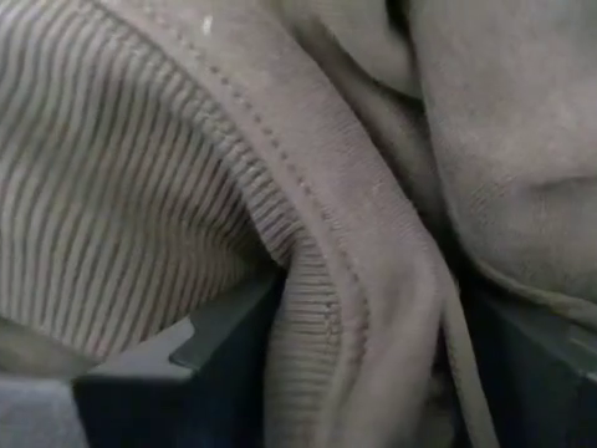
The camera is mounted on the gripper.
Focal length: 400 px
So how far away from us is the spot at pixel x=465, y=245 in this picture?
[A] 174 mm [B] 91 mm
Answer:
B
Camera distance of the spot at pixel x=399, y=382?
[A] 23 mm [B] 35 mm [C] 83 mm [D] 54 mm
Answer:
C
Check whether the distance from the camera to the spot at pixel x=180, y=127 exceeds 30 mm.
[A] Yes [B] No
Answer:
A
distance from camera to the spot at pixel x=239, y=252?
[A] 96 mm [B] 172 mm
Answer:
A
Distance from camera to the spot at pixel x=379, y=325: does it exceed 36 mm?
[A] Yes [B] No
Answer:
A
